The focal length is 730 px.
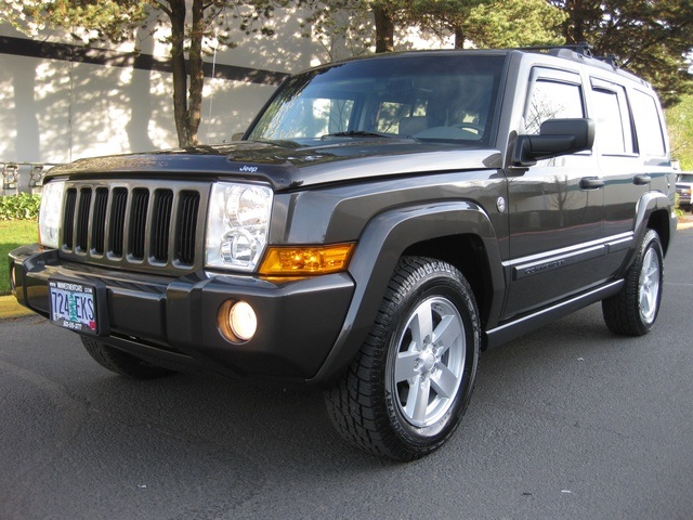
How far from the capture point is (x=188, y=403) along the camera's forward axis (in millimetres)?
3879

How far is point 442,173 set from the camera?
3.23 metres

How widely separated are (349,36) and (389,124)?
555 inches

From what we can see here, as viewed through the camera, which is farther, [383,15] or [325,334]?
[383,15]

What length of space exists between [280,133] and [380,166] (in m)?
1.47

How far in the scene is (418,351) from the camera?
318 cm

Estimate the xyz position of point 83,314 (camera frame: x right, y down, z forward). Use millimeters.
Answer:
(-1076, 224, 3006)

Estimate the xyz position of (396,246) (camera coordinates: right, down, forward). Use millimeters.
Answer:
(198, -53, 2891)

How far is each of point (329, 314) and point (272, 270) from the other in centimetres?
26

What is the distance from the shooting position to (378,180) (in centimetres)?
293

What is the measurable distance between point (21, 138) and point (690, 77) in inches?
753

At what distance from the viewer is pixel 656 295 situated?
18.9 feet

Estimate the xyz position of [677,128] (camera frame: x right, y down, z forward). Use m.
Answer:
(18.85, -7.50, 41.78)

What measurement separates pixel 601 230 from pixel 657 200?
1.16 m

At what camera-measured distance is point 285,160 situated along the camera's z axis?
9.09 ft

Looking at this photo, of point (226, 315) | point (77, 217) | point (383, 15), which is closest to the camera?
point (226, 315)

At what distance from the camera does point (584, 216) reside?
14.0 ft

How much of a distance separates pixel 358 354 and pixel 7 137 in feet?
43.3

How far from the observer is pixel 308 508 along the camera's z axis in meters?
2.77

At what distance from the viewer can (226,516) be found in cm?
269

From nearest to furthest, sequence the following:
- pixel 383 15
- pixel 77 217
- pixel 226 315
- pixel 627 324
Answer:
pixel 226 315 → pixel 77 217 → pixel 627 324 → pixel 383 15

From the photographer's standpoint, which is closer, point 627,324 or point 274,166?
point 274,166
